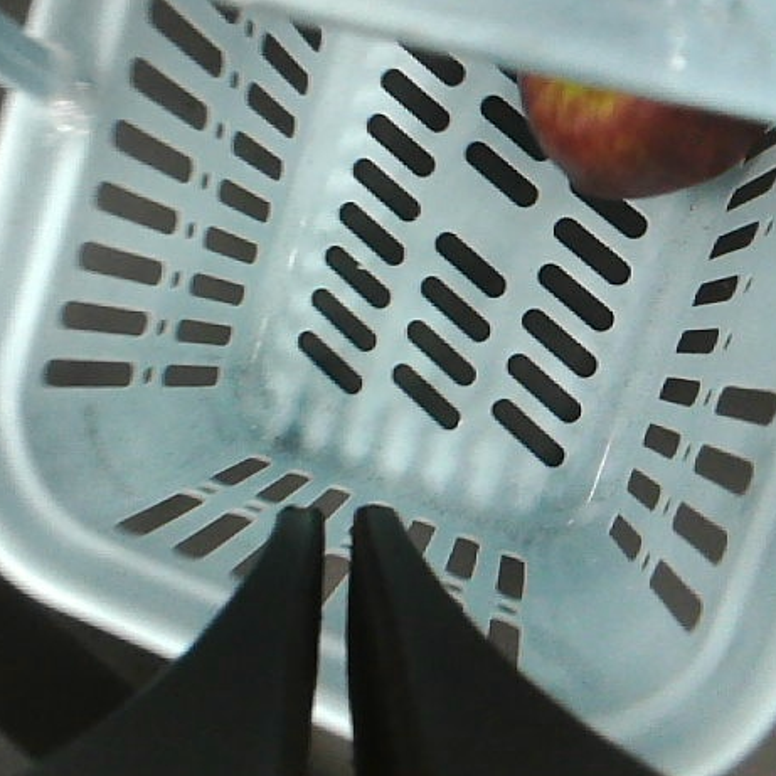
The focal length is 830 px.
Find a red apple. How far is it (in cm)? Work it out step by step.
Position in the image: (621, 147)
Opposite edges: (531, 127), (726, 170)
Size in pixels = √((726 − 531)² + (170 − 127)²) = 200 px
Real size ≈ 6.2 cm
Depth = focal length × real size ÷ size in pixels = 830 × 6.2 ÷ 200 = 25.7 cm
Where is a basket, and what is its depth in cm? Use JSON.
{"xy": [303, 273], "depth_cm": 33.2}
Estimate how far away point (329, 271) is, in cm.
33.2
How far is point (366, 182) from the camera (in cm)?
32.7
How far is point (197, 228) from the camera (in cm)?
27.1
